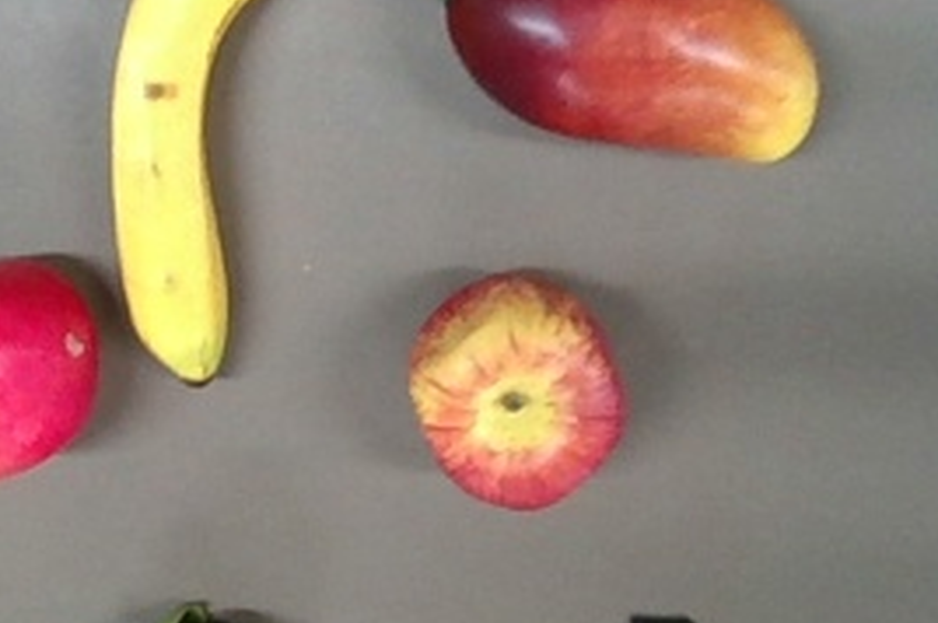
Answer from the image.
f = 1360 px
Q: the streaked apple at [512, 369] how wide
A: Approx. 64 mm.
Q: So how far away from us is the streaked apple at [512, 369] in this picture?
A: Approx. 423 mm.
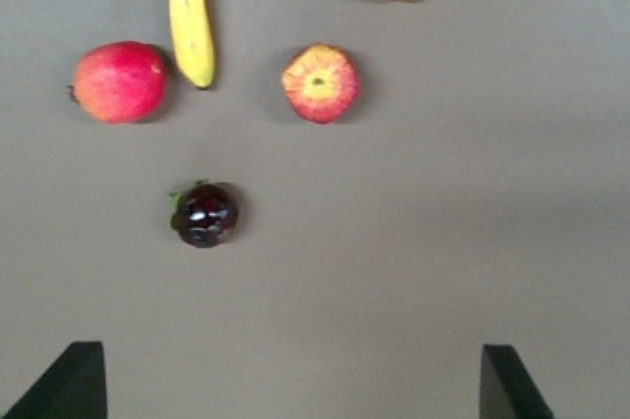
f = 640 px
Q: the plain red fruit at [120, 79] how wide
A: Approx. 79 mm.
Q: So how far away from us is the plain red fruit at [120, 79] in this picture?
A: Approx. 557 mm.
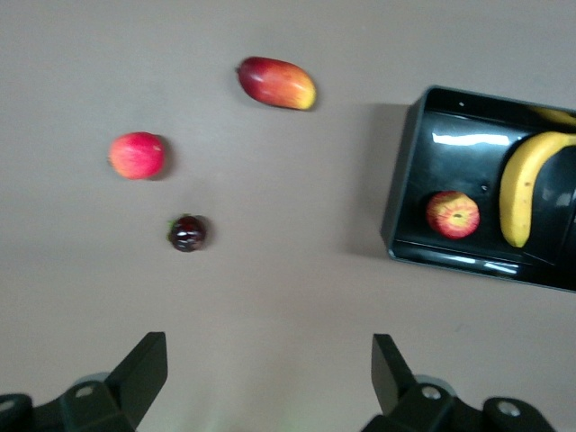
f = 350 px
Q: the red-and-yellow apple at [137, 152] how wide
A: Approx. 82 mm.
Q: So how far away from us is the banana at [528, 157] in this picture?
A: Approx. 522 mm.
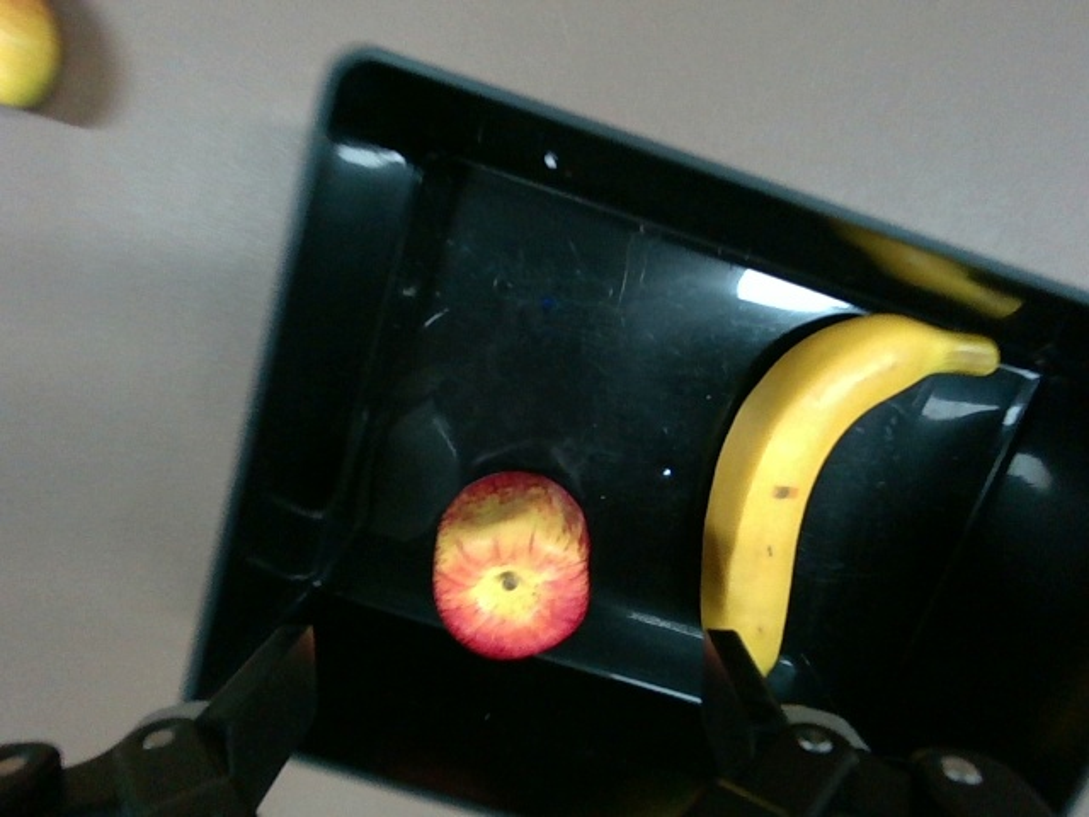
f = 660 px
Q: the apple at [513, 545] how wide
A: Approx. 61 mm.
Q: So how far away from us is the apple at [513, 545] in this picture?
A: Approx. 259 mm.
